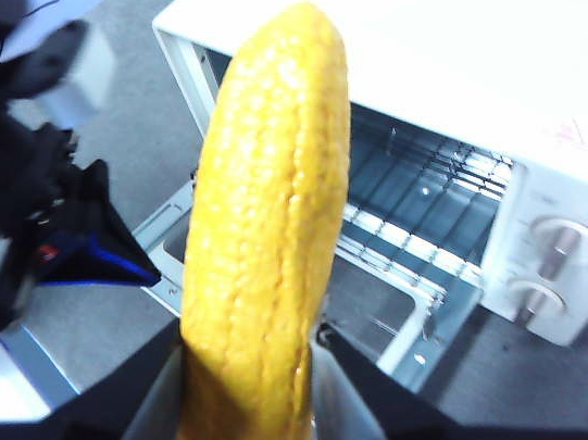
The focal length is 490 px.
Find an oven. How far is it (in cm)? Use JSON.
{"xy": [414, 44], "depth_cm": 31.6}
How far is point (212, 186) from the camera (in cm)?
10.1
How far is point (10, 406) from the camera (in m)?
0.45
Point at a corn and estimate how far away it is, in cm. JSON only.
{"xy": [267, 248], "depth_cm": 9.7}
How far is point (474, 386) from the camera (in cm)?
39.0
